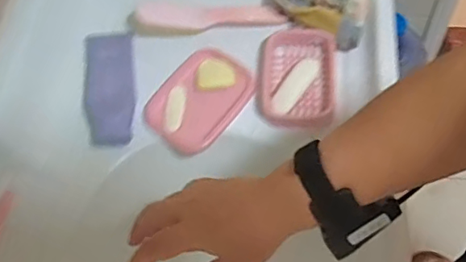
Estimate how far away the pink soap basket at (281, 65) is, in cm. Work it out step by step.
Endpoints: (296, 28), (296, 127)
Physical span ≈ 12.3 cm
Apparent span = 127 - 28 = 99 px
Focal length ≈ 530 px
Distance = focal length × physical span / apparent span = 530 × 12.3 / 99 = 65.8 cm
